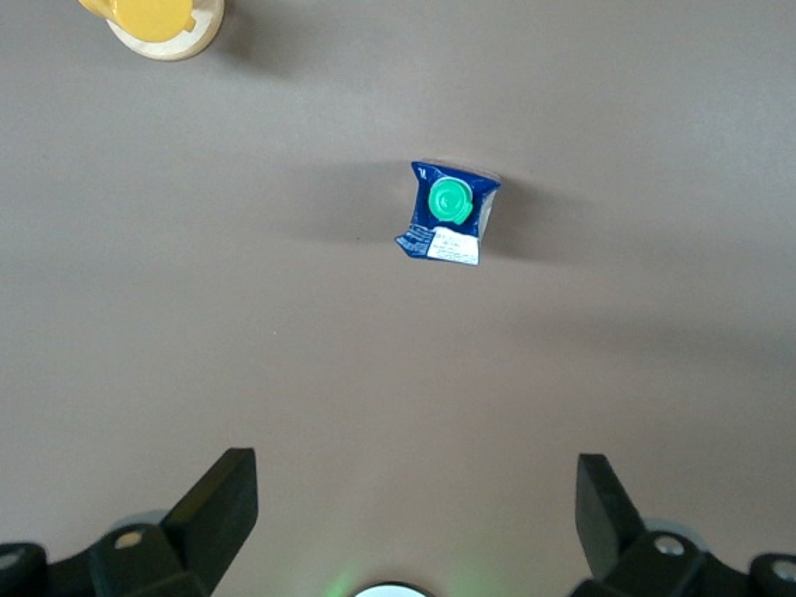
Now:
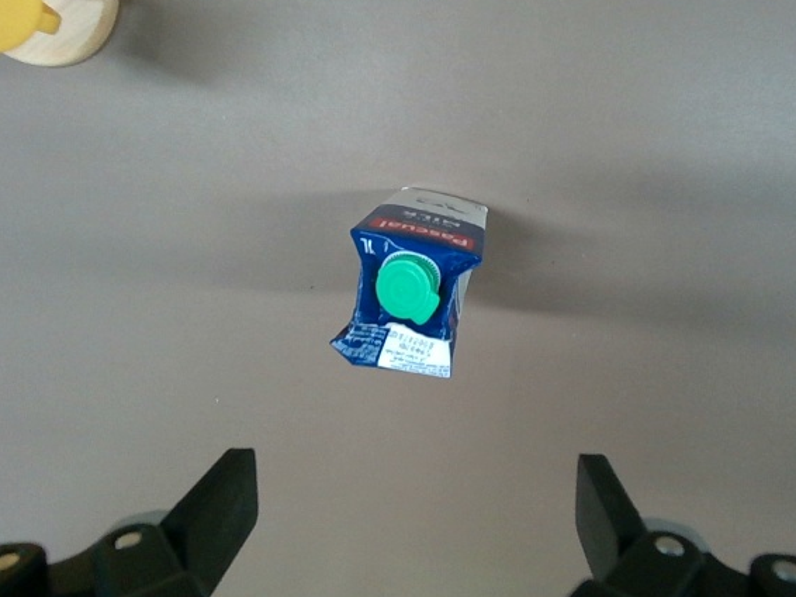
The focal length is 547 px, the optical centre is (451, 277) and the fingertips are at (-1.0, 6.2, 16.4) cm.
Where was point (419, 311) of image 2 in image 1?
[458, 215]
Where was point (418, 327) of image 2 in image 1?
[457, 227]
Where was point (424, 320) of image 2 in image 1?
[461, 221]
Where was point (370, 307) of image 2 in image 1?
[423, 216]
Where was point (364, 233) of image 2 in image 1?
[420, 164]
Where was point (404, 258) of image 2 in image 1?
[448, 181]
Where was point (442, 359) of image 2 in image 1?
[472, 251]
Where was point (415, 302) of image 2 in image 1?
[455, 208]
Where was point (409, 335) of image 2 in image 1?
[450, 235]
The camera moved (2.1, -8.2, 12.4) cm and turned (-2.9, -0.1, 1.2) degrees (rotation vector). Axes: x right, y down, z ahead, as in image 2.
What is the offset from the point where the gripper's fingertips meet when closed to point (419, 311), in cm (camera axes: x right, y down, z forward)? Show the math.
Match in image 1: (458, 215)
Lens distortion: small
With the camera's turn undone = (458, 215) rotated by (2.9, 0.1, -1.2) degrees = (457, 187)
Shift in y = 187 - 311 = -124 px
Pixels from centre = 187 - 277 = -90 px
Depth = (focal length * move down - pixels from centre * move ahead) / shift = (547 * (-8.2) - (-90) * 12.4) / (-124) = (-4485.4 - (-1116)) / (-124) = -3369.4 / (-124) = 27.2 cm
Right of the camera = (x - centre x) * depth / focal length = (419 - 451) * 27.2 / 547 = -1.6 cm
Down from the camera = (y - centre y) * depth / focal length = (311 - 277) * 27.2 / 547 = 1.7 cm
Offset = (right, down, depth) - fingertips = (-1.6, 1.7, 27.2) - (-1.0, 6.2, 16.4) = (-0.6, -4.5, 10.8) cm
Would closing now pinch that exact spot? no
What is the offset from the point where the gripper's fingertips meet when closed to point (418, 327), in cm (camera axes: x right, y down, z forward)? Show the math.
Match in image 1: (457, 227)
Lens distortion: small
With the camera's turn undone = (457, 227) rotated by (2.9, 0.1, -1.2) degrees = (457, 199)
Shift in y = 199 - 327 = -128 px
Pixels from centre = 199 - 277 = -78 px
Depth = (focal length * move down - pixels from centre * move ahead) / shift = (547 * (-8.2) - (-78) * 12.4) / (-128) = (-4485.4 - (-967.2)) / (-128) = -3518.2 / (-128) = 27.5 cm
Right of the camera = (x - centre x) * depth / focal length = (418 - 451) * 27.5 / 547 = -1.7 cm
Down from the camera = (y - centre y) * depth / focal length = (327 - 277) * 27.5 / 547 = 2.5 cm
Offset = (right, down, depth) - fingertips = (-1.7, 2.5, 27.5) - (-1.0, 6.2, 16.4) = (-0.7, -3.7, 11.1) cm
Would closing now pinch that exact spot? no
